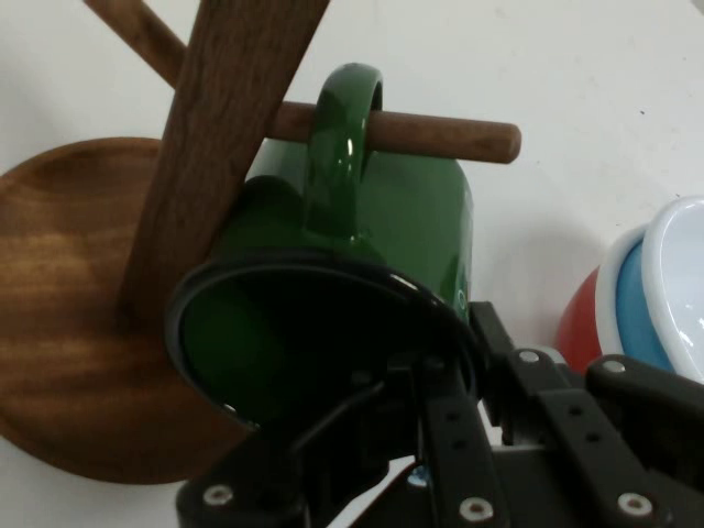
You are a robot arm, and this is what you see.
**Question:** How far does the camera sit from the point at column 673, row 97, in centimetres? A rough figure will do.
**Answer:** Roughly 57cm.

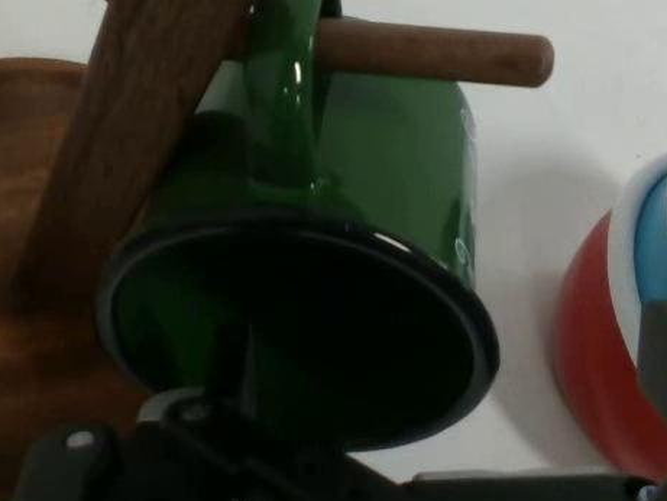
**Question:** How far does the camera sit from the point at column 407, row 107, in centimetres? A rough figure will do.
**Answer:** Roughly 19cm.

